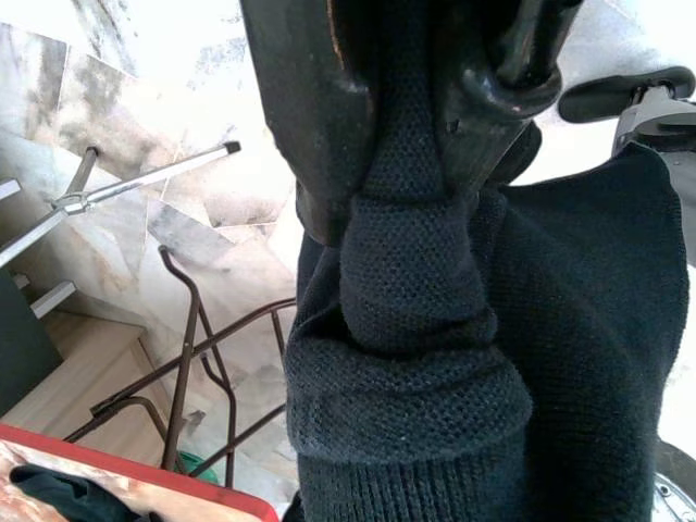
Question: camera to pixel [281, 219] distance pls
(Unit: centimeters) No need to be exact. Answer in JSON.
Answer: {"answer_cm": 104}

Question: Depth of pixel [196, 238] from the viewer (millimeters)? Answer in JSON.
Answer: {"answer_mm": 1162}

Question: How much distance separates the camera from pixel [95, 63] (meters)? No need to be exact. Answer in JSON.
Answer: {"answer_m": 0.97}

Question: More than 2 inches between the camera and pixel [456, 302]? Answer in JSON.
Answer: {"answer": true}

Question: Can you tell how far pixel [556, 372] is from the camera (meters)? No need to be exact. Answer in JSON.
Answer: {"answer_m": 0.08}

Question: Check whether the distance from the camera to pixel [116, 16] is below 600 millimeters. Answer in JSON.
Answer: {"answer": false}

